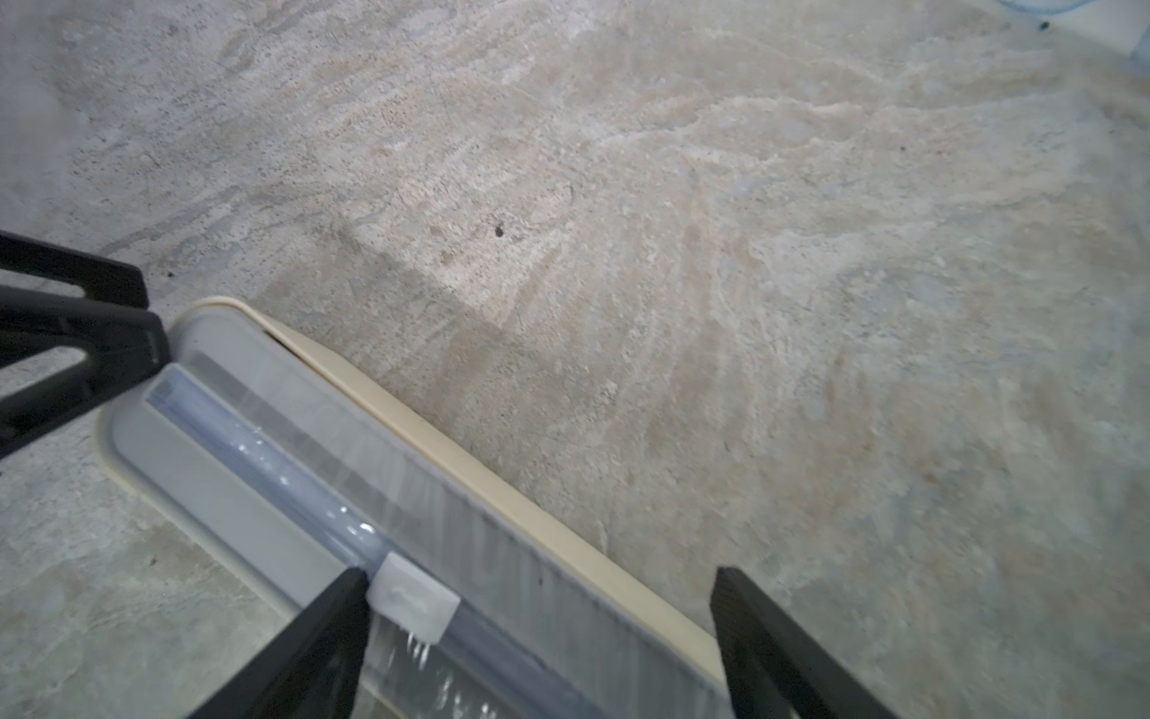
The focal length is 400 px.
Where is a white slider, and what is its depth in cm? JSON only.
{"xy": [412, 599], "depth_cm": 10.0}
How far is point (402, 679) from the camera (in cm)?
9.9
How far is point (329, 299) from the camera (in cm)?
17.7
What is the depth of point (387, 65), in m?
0.20
